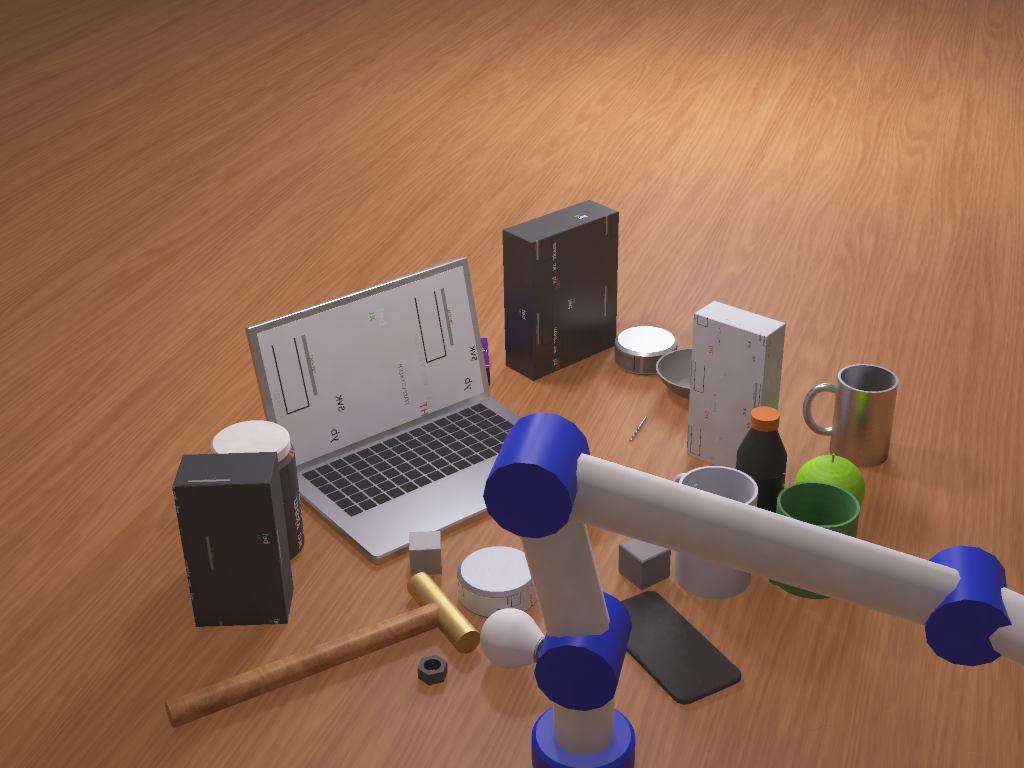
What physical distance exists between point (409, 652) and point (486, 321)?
0.727 meters

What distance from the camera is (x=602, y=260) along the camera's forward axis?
181.8cm

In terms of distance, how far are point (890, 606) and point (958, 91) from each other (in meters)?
2.031

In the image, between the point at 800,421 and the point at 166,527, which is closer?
the point at 166,527

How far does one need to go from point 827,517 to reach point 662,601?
20.6 cm

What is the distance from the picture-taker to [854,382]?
1639 millimetres

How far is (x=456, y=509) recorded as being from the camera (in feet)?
5.050

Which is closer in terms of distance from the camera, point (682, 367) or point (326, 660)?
point (326, 660)

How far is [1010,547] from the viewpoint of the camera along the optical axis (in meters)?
1.478

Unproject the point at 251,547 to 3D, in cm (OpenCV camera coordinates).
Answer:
(-25.7, 16.1, 133.8)

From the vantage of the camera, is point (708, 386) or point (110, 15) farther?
point (110, 15)

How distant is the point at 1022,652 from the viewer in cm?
110.6

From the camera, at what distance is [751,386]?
154.6cm

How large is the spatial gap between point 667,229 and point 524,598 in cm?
102.7

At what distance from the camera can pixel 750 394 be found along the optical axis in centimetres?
155.2

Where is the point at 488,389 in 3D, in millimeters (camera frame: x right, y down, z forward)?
(-30, 7, 1759)

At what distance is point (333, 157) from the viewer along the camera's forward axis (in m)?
2.593
